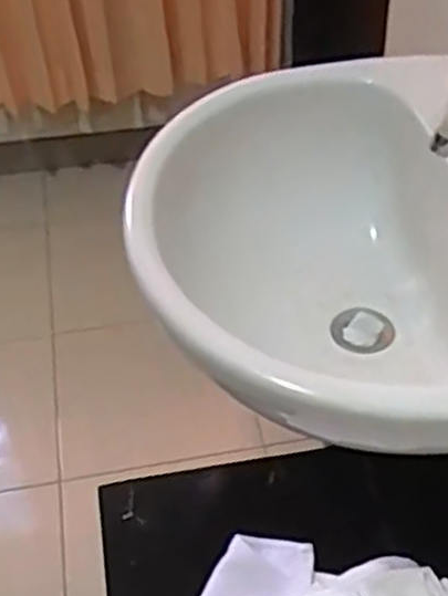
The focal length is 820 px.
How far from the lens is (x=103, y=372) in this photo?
2028 mm

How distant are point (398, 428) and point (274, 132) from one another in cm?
38.5

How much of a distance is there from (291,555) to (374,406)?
315 millimetres

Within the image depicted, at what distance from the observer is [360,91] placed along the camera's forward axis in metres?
0.85

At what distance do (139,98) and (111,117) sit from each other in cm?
8.8

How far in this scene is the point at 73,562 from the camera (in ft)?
5.12

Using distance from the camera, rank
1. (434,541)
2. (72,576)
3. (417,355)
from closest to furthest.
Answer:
(417,355), (434,541), (72,576)

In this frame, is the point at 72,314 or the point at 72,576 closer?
the point at 72,576

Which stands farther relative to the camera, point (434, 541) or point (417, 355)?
point (434, 541)

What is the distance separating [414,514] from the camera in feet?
3.00

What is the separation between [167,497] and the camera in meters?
0.89

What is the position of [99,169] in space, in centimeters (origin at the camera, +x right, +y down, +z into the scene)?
(-32.5, -33.2, 222.4)

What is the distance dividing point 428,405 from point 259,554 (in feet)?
1.08

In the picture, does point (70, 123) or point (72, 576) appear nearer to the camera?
point (72, 576)

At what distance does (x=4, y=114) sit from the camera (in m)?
2.03

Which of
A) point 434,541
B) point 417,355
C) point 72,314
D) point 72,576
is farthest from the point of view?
point 72,314

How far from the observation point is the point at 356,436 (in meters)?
0.60

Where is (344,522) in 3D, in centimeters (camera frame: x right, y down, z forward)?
(13.8, 25.8, 92.1)

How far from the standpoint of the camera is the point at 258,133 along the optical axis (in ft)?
2.79

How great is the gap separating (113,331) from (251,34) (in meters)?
0.82

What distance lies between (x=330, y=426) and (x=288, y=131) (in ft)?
1.19

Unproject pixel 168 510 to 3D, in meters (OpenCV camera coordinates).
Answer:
(-0.060, 0.230, 0.882)

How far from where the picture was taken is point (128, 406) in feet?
7.11
